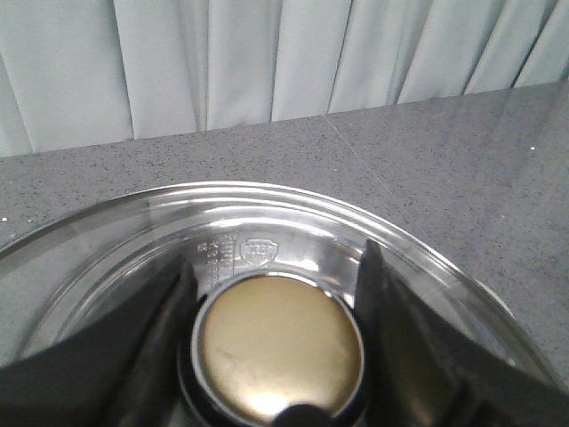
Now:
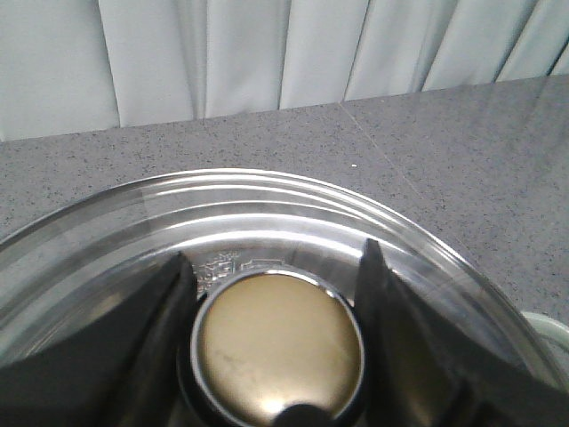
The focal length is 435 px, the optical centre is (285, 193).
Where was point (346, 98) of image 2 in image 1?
[329, 111]
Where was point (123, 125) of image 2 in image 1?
[136, 137]
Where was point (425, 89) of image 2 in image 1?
[400, 102]
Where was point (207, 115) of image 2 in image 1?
[208, 127]
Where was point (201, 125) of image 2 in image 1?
[203, 137]
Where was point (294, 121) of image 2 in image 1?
[284, 132]
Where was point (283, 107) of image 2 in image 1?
[274, 119]
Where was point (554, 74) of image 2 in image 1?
[516, 86]
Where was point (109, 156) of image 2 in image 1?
[126, 164]
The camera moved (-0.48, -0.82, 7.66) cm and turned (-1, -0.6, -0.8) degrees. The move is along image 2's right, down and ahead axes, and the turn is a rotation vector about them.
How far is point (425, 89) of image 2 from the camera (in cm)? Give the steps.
Match in image 1: (400, 102)
Lens distortion: small
Without the rotation = (400, 102) rotated by (1, 0.6, 0.8) degrees = (407, 95)
Disparity in x = 407 - 425 = -18 px
Pixels from centre = 407 - 285 = 122 px
Depth = (focal length * move right - pixels from centre * move ahead) / disparity = (435 * (-0.48) - 122 * 7.66) / (-18) = (-208.8 - 934.52) / (-18) = -1143.32 / (-18) = 63.5 cm
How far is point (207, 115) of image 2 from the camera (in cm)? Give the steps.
Match in image 1: (208, 127)
Lens distortion: small
Without the rotation = (208, 127) rotated by (1, 0.6, 0.8) degrees = (213, 118)
Disparity in x = 213 - 207 = 6 px, too small to triangulate
Depth by eye ≈ 51.4 cm
